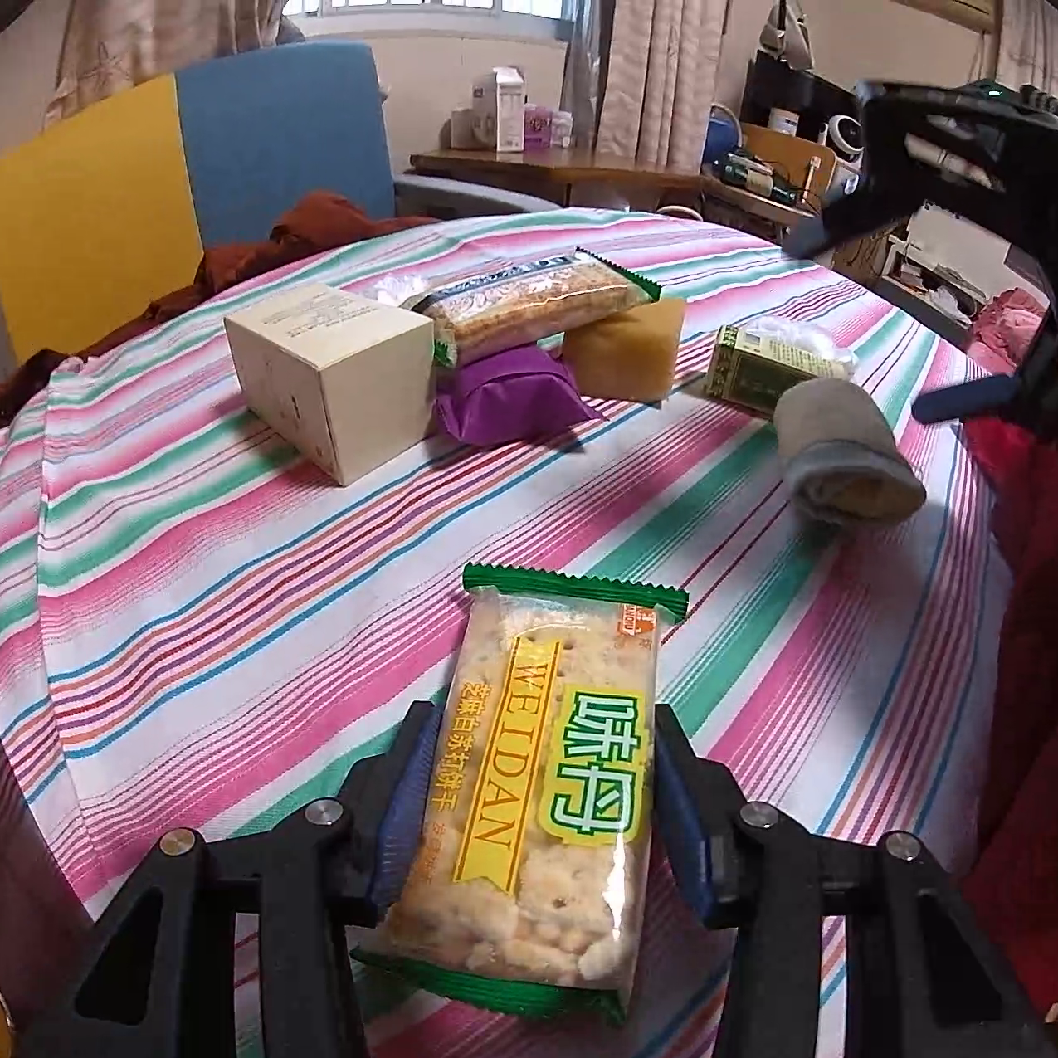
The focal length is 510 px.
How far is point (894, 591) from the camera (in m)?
0.17
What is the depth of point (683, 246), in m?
0.46
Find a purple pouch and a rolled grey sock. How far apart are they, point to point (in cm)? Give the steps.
Purple pouch: at (509, 392), depth ≈ 20.0 cm
Rolled grey sock: at (841, 452), depth ≈ 16.2 cm
Difference in the image plane ≈ 12.8 cm
Depth difference = 20.0 - 16.2 = 3.8 cm
Total distance = √(difference in the image plane² + depth difference²) = √(12.8² + 3.8²) = 13.4 cm
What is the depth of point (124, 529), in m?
0.16
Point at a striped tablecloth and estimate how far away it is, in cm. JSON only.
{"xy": [236, 582], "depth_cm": 15.8}
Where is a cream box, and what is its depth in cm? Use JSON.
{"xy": [327, 373], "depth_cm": 16.0}
